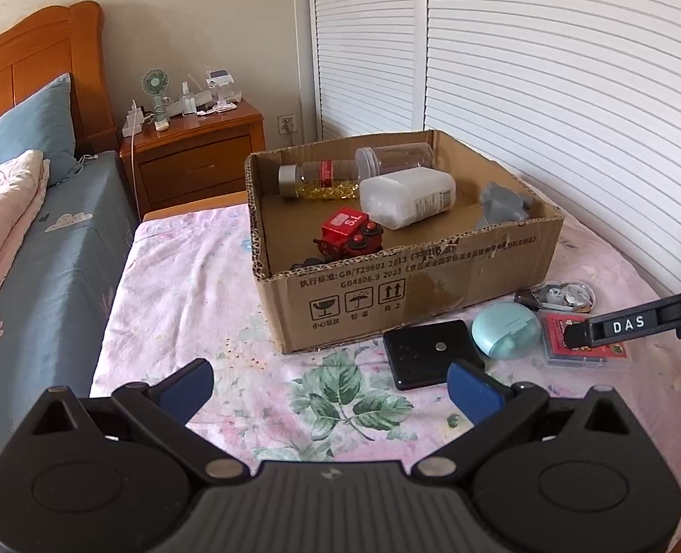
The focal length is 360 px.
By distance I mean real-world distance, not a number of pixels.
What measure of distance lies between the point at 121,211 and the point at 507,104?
0.995m

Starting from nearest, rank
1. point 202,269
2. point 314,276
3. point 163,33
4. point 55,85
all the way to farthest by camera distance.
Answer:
1. point 314,276
2. point 202,269
3. point 55,85
4. point 163,33

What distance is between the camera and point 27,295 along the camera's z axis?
454 mm

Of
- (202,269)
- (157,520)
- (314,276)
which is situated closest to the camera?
(157,520)

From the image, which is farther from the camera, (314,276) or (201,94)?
(201,94)

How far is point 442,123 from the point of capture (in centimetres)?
76.2

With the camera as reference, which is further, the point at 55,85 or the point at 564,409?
the point at 55,85

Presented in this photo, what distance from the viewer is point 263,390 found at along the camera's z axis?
0.242 meters

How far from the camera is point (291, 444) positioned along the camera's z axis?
0.211 meters

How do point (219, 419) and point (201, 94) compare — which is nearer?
point (219, 419)

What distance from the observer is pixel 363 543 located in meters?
0.040

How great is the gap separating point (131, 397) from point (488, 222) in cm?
27.5

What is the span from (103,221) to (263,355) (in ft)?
2.263

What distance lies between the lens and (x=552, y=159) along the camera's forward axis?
527 mm

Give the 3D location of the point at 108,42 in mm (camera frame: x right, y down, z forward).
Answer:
(-859, -875, 928)

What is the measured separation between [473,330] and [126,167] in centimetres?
109.6

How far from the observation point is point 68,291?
47.1cm

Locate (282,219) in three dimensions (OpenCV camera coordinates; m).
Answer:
(-0.063, -0.062, 0.389)

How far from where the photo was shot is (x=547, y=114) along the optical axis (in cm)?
50.1

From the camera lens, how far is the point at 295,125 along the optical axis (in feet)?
4.967

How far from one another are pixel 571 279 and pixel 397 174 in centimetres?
21.0

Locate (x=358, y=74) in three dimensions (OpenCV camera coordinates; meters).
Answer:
(0.063, -0.666, 1.065)

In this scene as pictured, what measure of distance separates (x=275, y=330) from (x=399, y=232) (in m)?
0.169
